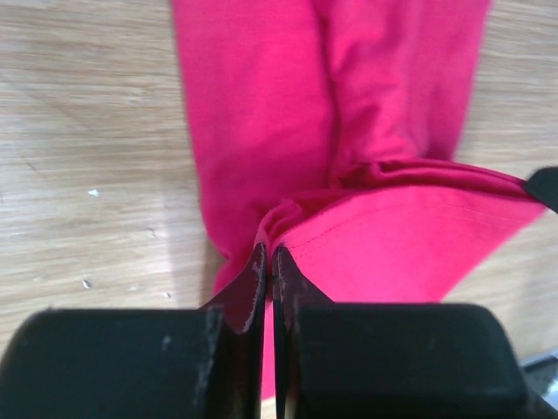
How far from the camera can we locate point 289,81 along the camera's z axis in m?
0.185

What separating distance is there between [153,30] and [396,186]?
145 mm

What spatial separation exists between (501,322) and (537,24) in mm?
304

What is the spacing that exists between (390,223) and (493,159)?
0.142 meters

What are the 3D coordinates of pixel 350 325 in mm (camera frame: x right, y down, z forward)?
(7, 11, 33)

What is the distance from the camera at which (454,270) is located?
226mm

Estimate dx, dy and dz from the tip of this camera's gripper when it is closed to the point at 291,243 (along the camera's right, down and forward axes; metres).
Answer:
(0.009, -0.004, 0.010)

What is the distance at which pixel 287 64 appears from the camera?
181 millimetres

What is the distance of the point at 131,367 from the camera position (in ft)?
0.098

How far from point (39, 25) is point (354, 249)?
0.182m

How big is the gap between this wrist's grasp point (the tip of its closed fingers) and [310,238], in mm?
29

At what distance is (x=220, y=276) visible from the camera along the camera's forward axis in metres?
0.206

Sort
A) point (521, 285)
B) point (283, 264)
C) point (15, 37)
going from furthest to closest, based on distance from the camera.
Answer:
point (521, 285)
point (15, 37)
point (283, 264)

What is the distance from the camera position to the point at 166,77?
6.56 inches

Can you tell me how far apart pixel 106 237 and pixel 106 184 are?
3.0 cm

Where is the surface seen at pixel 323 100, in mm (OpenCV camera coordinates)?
(25, -63, 195)

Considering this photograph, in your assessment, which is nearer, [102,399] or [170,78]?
[102,399]

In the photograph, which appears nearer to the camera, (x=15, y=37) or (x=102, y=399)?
(x=102, y=399)

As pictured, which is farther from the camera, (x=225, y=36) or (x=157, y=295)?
(x=157, y=295)

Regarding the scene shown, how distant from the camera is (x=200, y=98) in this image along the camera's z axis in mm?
172

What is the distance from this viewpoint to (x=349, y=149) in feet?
0.633

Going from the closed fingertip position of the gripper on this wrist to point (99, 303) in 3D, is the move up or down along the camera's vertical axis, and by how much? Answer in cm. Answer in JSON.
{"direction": "down", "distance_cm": 3.5}

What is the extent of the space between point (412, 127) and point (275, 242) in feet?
0.368

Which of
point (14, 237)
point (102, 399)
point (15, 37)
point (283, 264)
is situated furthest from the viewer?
point (14, 237)

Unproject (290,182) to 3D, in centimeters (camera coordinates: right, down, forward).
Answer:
(0.6, -1.7, 20.3)

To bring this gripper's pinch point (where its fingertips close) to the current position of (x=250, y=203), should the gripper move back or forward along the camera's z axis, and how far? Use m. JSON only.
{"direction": "forward", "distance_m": 0.048}

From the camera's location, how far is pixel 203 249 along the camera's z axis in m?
0.210
